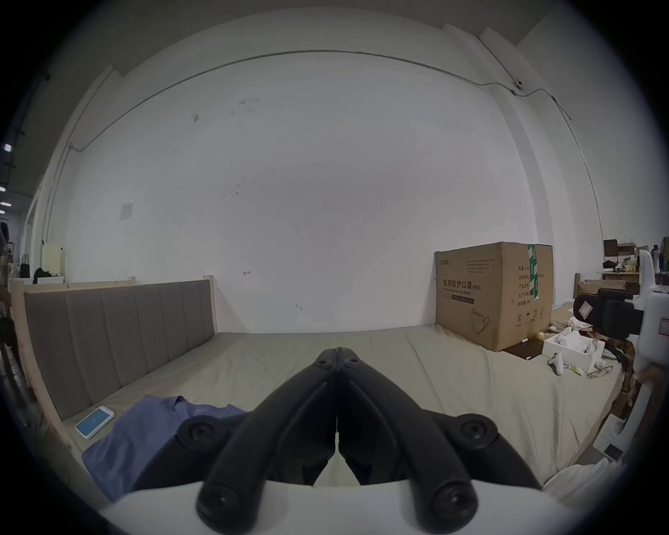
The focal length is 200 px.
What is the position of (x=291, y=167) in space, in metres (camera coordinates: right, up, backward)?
(-0.291, 0.681, -1.205)

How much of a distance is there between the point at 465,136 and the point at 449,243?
3.483ft

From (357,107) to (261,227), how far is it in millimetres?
1203

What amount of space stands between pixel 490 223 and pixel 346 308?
4.388 ft

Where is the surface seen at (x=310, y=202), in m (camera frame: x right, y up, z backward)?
(-0.151, 0.417, -1.210)

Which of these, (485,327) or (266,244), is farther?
(266,244)

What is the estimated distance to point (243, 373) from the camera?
642mm

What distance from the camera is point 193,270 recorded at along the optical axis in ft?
3.833

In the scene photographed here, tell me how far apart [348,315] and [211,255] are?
100.1 centimetres

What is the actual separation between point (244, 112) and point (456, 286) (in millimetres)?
2021

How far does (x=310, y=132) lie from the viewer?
1.212m

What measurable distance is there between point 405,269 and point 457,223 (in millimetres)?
556

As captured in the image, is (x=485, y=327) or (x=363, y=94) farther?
(x=363, y=94)

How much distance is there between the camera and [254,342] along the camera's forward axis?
1010mm

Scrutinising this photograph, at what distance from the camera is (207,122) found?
117.0 centimetres

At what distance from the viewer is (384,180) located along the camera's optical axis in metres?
1.230

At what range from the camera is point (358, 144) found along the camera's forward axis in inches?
48.20

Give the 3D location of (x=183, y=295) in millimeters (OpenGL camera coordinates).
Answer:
(-780, -138, -822)

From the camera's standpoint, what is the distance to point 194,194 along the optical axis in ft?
3.846

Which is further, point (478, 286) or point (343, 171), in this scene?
point (343, 171)

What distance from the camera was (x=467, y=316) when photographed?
2.952ft
